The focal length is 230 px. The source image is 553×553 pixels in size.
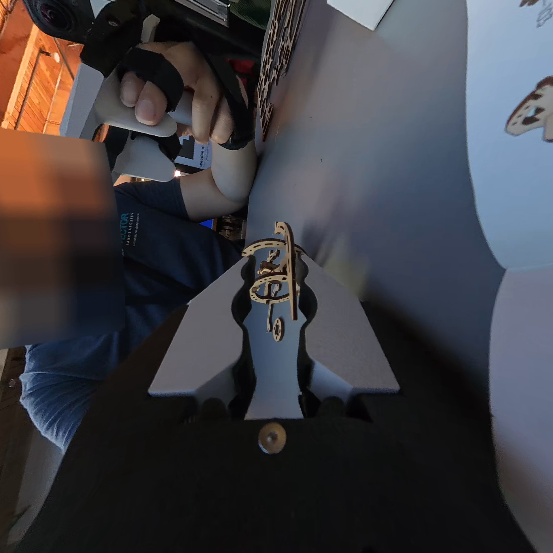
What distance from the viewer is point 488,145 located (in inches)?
2.60

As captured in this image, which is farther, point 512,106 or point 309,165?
point 309,165

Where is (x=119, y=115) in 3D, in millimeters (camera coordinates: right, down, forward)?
(-107, -111, 159)

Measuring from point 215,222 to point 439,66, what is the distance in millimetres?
1761

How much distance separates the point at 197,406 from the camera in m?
0.064

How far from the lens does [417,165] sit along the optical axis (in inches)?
3.97

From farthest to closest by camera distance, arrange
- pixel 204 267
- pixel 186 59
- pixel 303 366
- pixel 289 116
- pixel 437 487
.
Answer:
pixel 204 267 > pixel 289 116 > pixel 186 59 > pixel 303 366 > pixel 437 487

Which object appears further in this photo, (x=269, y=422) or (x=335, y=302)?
(x=335, y=302)

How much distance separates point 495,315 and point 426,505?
4.8cm

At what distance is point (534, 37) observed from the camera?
0.202 ft

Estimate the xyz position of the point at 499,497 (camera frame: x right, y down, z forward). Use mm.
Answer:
(43, 43, 45)

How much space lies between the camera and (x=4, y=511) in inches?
129.65

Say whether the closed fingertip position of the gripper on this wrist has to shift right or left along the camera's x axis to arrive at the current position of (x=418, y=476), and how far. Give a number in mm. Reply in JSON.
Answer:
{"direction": "right", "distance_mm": 29}

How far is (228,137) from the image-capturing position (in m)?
0.218

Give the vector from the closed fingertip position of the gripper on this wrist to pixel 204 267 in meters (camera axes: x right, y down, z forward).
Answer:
(-0.140, -0.005, 0.304)

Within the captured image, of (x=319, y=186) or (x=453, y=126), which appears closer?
(x=453, y=126)

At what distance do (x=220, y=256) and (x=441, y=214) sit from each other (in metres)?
0.423

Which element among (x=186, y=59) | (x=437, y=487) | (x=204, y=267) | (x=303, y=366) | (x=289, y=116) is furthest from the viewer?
(x=204, y=267)

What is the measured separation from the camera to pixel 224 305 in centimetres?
9.3

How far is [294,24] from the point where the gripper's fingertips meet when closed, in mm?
337

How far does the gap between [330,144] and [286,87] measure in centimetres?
19.8

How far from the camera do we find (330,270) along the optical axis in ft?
0.509

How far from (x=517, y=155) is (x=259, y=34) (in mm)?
1123

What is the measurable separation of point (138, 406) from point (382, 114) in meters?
0.166

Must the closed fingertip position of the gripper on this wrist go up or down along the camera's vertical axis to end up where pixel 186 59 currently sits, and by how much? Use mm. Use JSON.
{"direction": "up", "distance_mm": 156}

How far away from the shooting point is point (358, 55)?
15.3 centimetres

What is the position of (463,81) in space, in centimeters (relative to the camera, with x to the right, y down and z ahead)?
(6.9, -7.2, 8.6)
